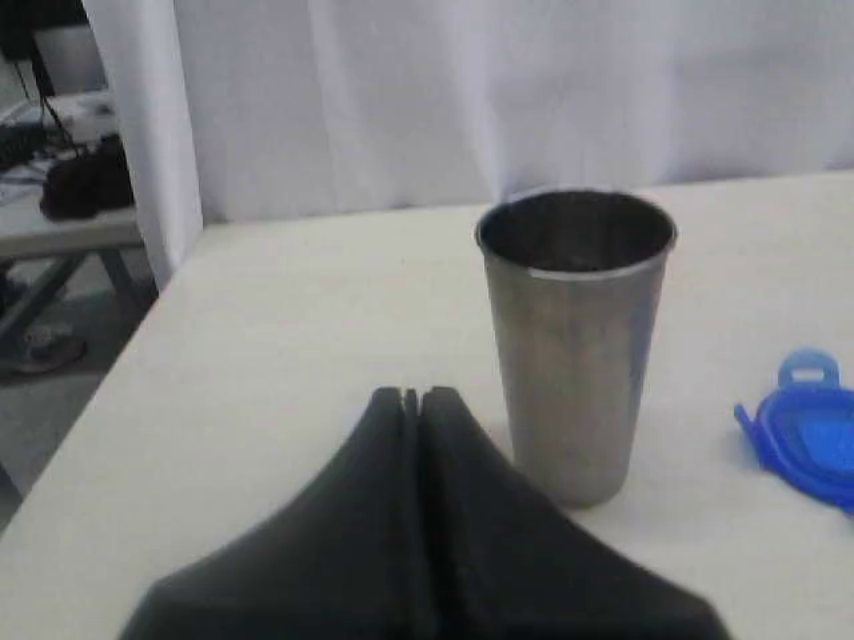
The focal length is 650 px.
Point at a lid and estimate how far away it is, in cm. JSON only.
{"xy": [798, 434], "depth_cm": 36.0}
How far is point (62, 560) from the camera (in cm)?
33.7
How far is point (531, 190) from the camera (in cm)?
67.2
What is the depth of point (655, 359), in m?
0.428
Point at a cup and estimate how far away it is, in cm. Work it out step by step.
Location: (577, 259)
Opposite edges: (568, 191), (620, 485)
Size in pixels = sqrt((620 - 568)^2 + (485 - 191)^2) = 299 px
Physical size ≈ 15.3 cm
Depth = focal length * physical size / size in pixels = 650 * 15.3 / 299 = 33.3 cm
